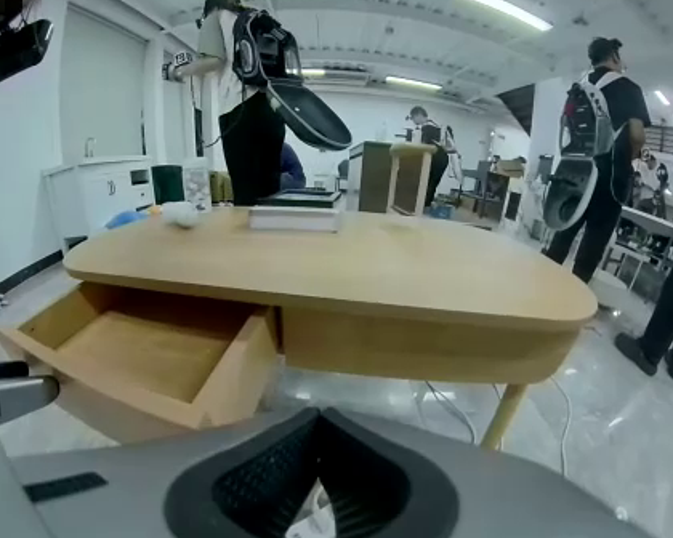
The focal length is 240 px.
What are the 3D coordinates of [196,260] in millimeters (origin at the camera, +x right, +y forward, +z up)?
(-181, 288, 14)

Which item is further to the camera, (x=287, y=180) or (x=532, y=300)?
(x=287, y=180)

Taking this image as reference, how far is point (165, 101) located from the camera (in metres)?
2.954

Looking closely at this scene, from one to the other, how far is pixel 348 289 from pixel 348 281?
0.019 m

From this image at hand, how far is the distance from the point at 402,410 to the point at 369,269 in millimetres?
515

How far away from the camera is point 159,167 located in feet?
7.562

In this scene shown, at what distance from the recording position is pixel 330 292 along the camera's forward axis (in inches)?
9.16

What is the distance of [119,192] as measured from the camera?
1.693 meters

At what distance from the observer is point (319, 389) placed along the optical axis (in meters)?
0.659

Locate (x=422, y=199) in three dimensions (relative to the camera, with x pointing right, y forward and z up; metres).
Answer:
(0.307, 0.842, 0.252)

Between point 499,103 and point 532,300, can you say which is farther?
point 499,103

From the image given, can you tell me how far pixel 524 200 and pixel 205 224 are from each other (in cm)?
413.1

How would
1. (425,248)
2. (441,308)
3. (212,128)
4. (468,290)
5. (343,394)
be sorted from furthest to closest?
(212,128) > (343,394) > (425,248) > (468,290) > (441,308)

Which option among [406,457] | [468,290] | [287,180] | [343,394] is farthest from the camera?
[287,180]

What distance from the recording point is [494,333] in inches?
9.89

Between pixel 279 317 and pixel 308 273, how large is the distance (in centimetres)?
7.4

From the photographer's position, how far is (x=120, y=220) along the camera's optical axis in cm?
144.4

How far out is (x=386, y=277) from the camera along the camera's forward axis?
274mm

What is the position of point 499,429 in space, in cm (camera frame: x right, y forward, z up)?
(32.4, 36.7, -30.7)

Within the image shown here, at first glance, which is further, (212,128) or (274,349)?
(212,128)

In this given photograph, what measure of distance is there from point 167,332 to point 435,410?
0.680m

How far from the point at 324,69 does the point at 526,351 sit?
5.674 m

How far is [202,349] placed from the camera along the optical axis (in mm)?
282
